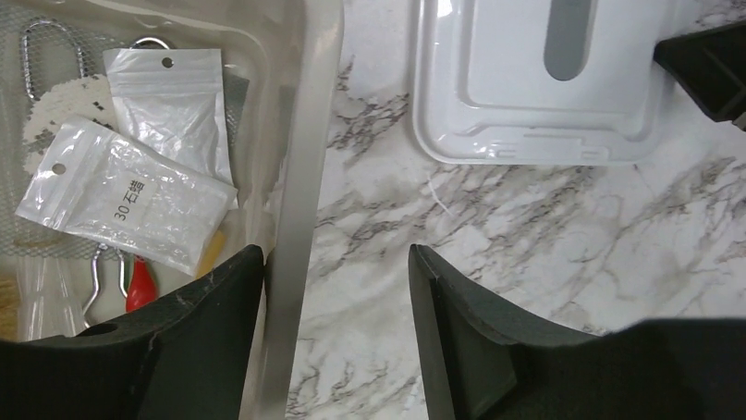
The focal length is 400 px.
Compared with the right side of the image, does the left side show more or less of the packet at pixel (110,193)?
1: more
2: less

1: more

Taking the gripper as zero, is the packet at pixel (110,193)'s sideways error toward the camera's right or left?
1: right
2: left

2: left

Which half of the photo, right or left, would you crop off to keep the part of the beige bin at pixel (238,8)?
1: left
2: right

2: right

